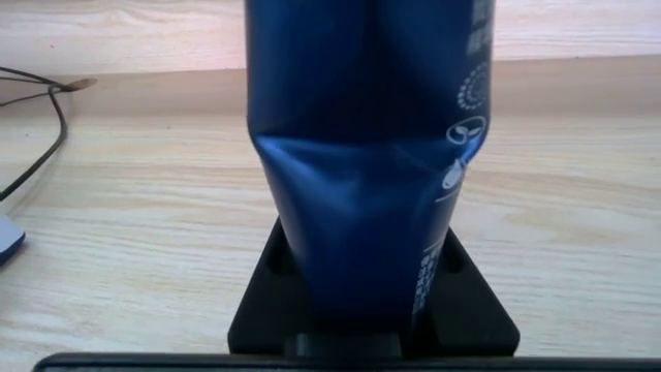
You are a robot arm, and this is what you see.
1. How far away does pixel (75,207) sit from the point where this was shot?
around 25.2cm
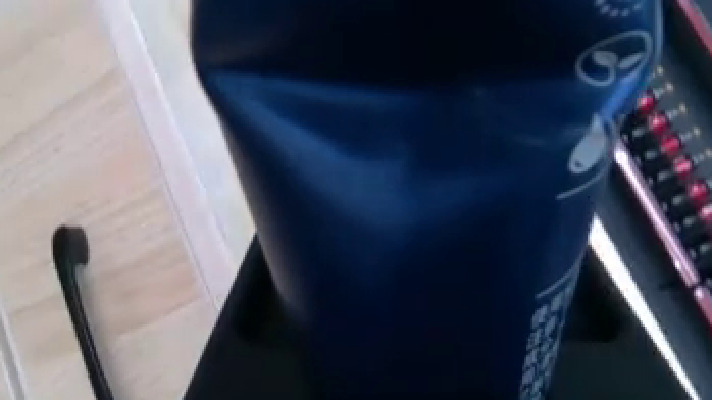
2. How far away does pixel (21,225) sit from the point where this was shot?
around 37.1cm
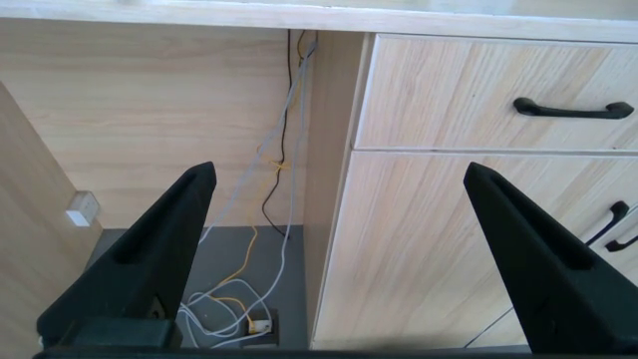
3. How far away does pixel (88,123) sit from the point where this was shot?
around 83.7cm
